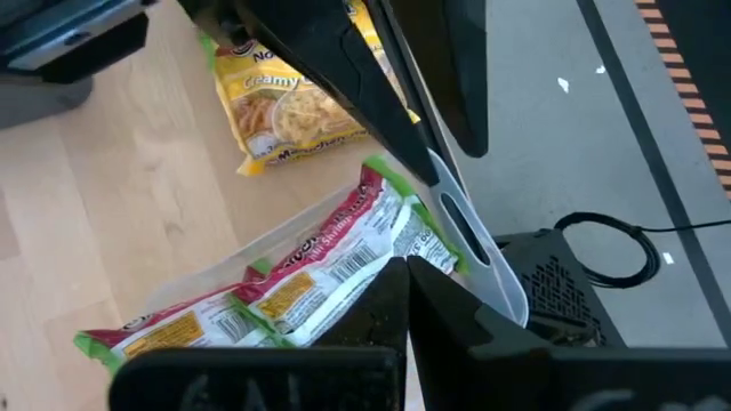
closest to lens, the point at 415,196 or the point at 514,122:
point at 415,196
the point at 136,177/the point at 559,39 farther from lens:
point at 559,39
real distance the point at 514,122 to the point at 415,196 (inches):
45.8
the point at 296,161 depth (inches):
11.6
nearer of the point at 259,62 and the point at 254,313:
point at 254,313
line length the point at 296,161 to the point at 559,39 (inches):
55.9
